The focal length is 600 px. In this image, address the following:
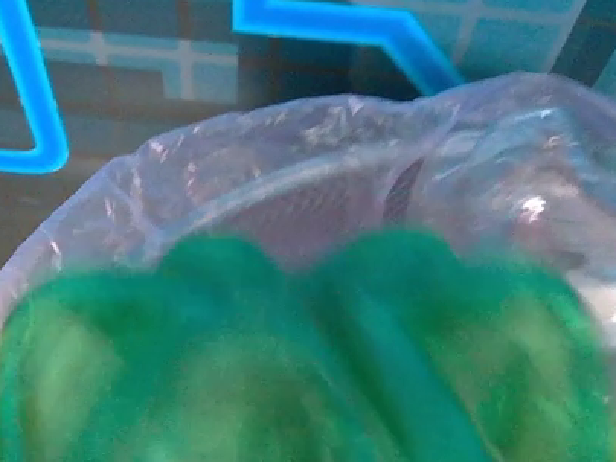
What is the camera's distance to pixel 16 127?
0.287 metres

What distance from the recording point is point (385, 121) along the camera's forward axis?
14.7 centimetres

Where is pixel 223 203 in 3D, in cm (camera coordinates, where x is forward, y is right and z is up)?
(13.3, -1.9, 0.6)

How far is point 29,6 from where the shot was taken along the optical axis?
232mm

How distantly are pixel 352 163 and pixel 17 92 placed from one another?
19.8 centimetres

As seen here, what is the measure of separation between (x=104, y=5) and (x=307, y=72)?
0.288 ft

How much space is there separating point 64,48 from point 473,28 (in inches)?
6.70

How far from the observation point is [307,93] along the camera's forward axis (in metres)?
0.264

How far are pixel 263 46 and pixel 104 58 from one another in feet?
0.233

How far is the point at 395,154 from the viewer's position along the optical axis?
0.485 ft

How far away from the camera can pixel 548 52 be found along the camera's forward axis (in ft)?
0.790

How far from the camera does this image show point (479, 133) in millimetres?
150

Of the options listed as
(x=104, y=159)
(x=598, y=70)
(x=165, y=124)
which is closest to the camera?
(x=598, y=70)

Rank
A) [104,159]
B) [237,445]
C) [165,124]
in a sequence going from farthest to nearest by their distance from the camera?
[104,159] > [165,124] > [237,445]

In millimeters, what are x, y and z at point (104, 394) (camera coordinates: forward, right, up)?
(60, -21, -17)

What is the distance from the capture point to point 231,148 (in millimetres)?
139

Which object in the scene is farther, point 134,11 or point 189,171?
point 134,11

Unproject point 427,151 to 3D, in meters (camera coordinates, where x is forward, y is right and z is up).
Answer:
(0.149, 0.029, 0.020)

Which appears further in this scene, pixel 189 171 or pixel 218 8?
pixel 218 8

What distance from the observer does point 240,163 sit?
13.9 centimetres

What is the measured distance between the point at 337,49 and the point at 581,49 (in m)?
0.096

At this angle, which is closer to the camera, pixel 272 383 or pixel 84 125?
pixel 272 383

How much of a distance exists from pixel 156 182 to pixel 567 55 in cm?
18.6
